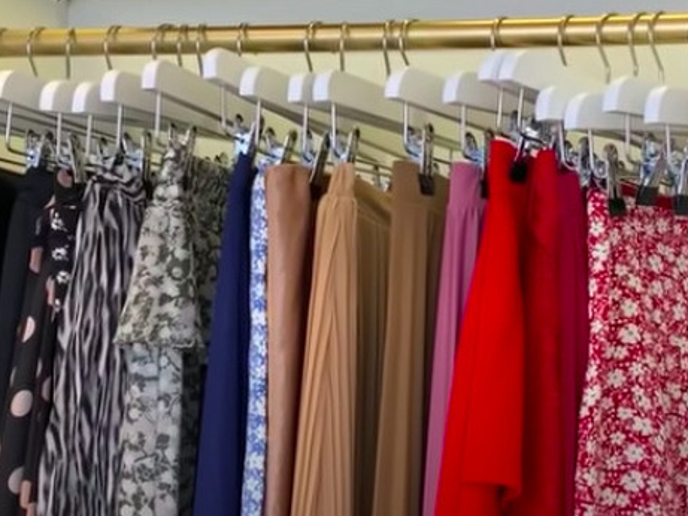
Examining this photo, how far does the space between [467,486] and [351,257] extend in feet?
0.84

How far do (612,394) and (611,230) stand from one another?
0.15m

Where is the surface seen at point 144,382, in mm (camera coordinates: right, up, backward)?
(-204, -127, -1107)

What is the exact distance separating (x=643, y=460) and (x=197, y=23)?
118 centimetres

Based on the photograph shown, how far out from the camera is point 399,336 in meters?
1.08

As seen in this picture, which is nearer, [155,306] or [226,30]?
[155,306]

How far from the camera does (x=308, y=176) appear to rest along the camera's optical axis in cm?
111

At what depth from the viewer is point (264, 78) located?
113cm

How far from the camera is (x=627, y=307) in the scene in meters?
1.01

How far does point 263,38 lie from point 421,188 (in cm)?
40

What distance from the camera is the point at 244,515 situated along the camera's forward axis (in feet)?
3.50

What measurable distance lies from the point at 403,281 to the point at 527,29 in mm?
407

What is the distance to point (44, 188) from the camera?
1.20 m

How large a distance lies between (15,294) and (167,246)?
21 centimetres

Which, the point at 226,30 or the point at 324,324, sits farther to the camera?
the point at 226,30

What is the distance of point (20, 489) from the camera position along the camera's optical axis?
1129 millimetres

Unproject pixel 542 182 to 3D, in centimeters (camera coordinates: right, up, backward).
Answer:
(19, 7, -104)

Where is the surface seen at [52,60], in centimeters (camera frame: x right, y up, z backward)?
(-51, 35, -190)

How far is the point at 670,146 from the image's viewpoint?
1019 millimetres

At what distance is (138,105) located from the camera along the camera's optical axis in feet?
3.94
